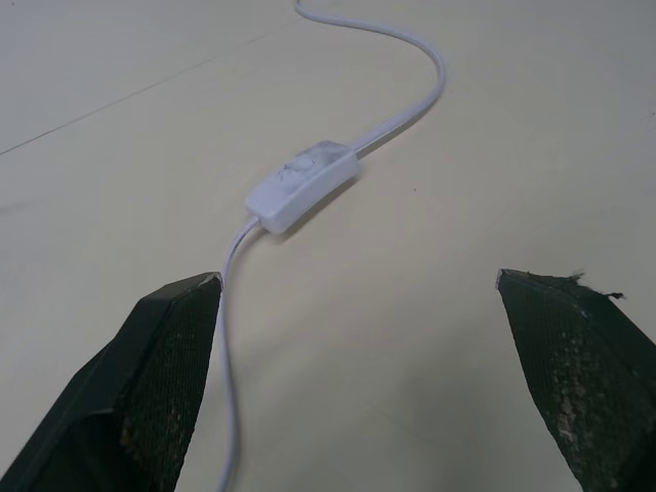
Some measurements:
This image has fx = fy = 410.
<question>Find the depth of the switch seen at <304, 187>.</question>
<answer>191 millimeters</answer>
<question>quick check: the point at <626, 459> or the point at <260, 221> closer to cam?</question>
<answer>The point at <626, 459></answer>
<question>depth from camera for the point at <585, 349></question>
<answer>68 millimeters</answer>
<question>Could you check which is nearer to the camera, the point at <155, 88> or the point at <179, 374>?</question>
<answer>The point at <179, 374></answer>
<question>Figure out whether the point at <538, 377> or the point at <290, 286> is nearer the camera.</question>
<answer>The point at <538, 377></answer>
